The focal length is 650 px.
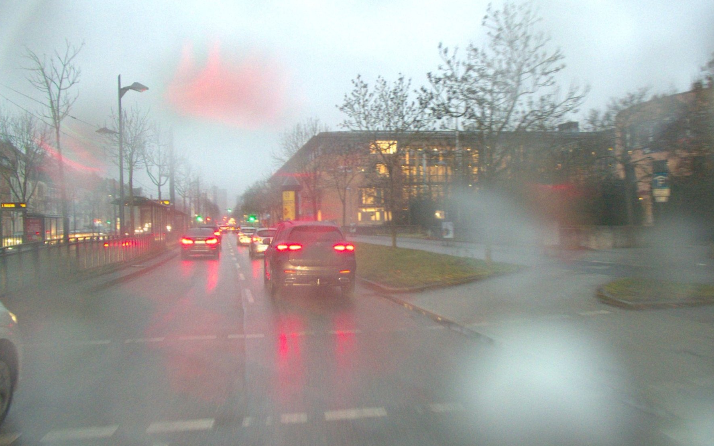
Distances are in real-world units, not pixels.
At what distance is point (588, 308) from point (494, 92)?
422 inches

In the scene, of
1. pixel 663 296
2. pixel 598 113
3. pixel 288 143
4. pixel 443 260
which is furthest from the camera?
pixel 288 143

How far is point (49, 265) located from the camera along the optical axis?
14166 mm

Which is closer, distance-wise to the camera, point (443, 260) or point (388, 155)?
point (443, 260)

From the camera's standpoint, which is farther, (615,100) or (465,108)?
(615,100)

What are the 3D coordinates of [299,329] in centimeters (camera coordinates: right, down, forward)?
(-116, 206, 1321)

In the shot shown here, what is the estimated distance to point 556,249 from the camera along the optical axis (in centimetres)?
2805

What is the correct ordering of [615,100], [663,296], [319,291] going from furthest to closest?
[615,100], [319,291], [663,296]

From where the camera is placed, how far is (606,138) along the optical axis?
33.0 m

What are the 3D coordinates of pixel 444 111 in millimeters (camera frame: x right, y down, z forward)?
(2917, -3561, 21644)

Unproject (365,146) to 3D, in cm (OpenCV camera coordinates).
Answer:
(42, -363, 3216)

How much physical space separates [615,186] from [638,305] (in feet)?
81.0

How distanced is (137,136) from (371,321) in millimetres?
18524

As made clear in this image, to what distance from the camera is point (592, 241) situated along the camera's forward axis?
33200 mm

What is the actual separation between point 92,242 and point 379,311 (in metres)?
8.95

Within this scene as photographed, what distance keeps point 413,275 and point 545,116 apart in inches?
294

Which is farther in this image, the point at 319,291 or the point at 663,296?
the point at 319,291

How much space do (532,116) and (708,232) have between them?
10945 millimetres

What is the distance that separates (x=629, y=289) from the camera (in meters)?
13.9

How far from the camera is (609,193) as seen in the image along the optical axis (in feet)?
109

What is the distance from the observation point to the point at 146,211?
31.5 m

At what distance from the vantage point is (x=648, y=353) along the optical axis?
296 inches

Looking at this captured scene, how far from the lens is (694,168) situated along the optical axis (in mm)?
22545
